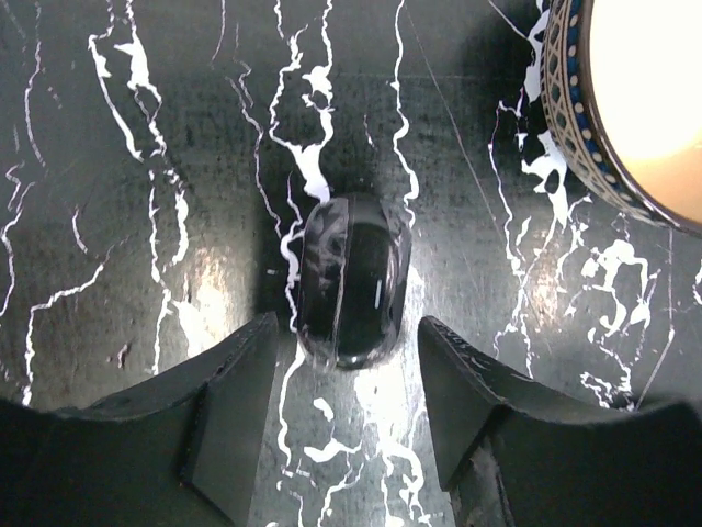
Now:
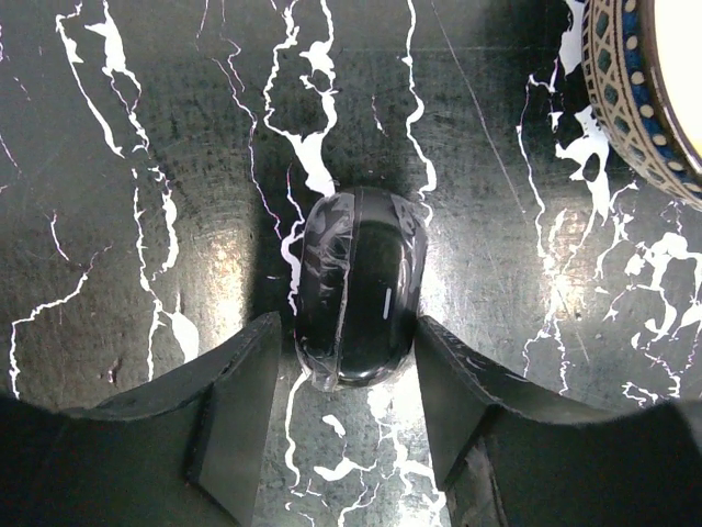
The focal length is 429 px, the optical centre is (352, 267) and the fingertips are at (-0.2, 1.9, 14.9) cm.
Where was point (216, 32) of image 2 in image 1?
[230, 55]
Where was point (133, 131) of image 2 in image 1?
[152, 138]
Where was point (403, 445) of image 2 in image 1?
[385, 428]
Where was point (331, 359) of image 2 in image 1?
[330, 344]
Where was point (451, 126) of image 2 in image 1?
[432, 143]
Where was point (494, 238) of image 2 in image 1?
[468, 241]
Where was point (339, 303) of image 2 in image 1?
[336, 294]
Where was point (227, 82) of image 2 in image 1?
[238, 98]
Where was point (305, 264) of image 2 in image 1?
[306, 260]
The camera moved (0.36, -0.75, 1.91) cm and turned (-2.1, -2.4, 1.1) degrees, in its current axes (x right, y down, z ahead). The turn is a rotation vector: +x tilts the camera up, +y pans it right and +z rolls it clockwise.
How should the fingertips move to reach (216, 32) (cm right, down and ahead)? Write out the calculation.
Match in image 1: (230, 55)
Lens distortion: small
Without the rotation = (230, 55) rotated by (2.1, 2.4, -1.1) degrees = (243, 40)
Shift in x = 243 - 216 = 27 px
Pixels from centre = 243 - 352 = -109 px
Depth = (focal length · move right - pixels from centre · move ahead) / shift = (429 · 0.36 - (-109) · 1.91) / 27 = (154.44 - (-208.19)) / 27 = 362.63 / 27 = 13.4 cm
Right of the camera = (x - centre x) · depth / focal length = (216 - 352) · 13.4 / 429 = -4.2 cm
Down from the camera = (y - centre y) · depth / focal length = (32 - 267) · 13.4 / 429 = -7.3 cm
From the fingertips = (right, down, depth) - fingertips = (-4.2, -7.3, 13.4) - (-0.2, 1.9, 14.9) = (-4.0, -9.2, -1.5) cm
Would the fingertips close on that exact spot? no
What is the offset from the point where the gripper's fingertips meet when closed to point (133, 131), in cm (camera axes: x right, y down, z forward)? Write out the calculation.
Match in image 1: (152, 138)
Lens distortion: small
Without the rotation = (152, 138) rotated by (2.1, 2.4, -1.1) degrees = (169, 127)
Shift in x = 169 - 133 = 36 px
Pixels from centre = 169 - 352 = -183 px
Depth = (focal length · move right - pixels from centre · move ahead) / shift = (429 · 0.36 - (-183) · 1.91) / 36 = (154.44 - (-349.53)) / 36 = 503.97 / 36 = 14.0 cm
Right of the camera = (x - centre x) · depth / focal length = (133 - 352) · 14.0 / 429 = -7.1 cm
Down from the camera = (y - centre y) · depth / focal length = (131 - 267) · 14.0 / 429 = -4.4 cm
From the fingertips = (right, down, depth) - fingertips = (-7.1, -4.4, 14.0) - (-0.2, 1.9, 14.9) = (-6.9, -6.3, -0.9) cm
Would the fingertips close on that exact spot? no
